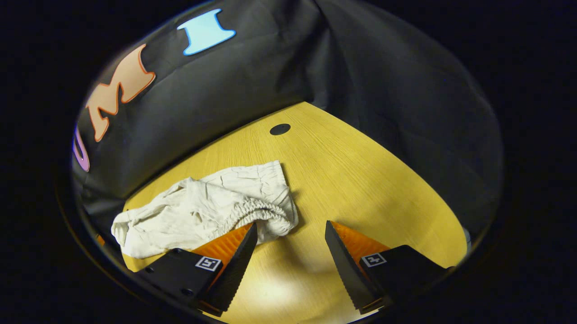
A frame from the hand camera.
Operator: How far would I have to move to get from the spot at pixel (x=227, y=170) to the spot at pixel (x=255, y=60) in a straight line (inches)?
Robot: 13.6 in
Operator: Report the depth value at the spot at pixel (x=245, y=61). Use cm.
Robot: 28.6 cm
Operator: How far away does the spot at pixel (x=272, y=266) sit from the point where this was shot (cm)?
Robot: 12.6 cm
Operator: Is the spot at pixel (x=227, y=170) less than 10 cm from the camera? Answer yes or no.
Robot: no
